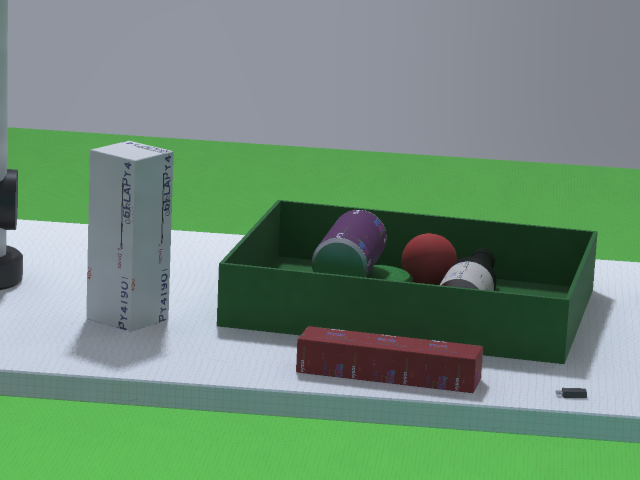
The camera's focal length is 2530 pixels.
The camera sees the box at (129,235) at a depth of 2.8 m.
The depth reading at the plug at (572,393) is 2.7 m.
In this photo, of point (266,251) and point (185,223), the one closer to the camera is point (266,251).
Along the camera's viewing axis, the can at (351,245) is 2.9 m out.
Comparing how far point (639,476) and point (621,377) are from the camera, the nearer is point (621,377).
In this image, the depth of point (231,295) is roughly 2.9 m.
